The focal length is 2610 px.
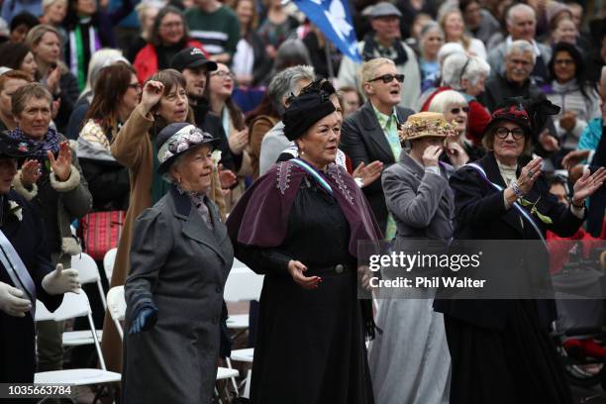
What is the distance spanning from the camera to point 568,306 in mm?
20422

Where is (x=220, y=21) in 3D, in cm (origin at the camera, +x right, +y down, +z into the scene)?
(-97, -212, 3062)

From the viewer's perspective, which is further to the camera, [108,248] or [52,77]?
[52,77]

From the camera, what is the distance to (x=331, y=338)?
15.1 meters

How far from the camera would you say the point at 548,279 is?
16047 millimetres

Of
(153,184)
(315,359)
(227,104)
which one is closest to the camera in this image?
(315,359)

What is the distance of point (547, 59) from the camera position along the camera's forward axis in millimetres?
29266

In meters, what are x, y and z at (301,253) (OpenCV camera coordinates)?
(-0.01, 0.30, 14.99)

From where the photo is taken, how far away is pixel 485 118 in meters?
20.9

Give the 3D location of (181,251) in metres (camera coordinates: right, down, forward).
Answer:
(-0.65, 0.26, 14.09)

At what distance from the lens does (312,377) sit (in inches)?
587

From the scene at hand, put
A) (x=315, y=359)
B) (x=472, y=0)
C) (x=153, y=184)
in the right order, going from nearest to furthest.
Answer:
(x=315, y=359) → (x=153, y=184) → (x=472, y=0)

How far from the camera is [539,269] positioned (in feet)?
52.3

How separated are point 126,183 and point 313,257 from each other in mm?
4736

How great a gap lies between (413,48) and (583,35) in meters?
3.88

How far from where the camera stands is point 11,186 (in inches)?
634

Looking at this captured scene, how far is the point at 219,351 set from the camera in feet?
48.4

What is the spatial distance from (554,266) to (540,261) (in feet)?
11.2

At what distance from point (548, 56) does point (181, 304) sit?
1589cm

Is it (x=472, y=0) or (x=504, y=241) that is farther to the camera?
(x=472, y=0)

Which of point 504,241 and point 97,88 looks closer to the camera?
point 504,241

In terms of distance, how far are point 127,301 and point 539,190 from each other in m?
3.53

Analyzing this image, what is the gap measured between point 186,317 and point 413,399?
348 centimetres
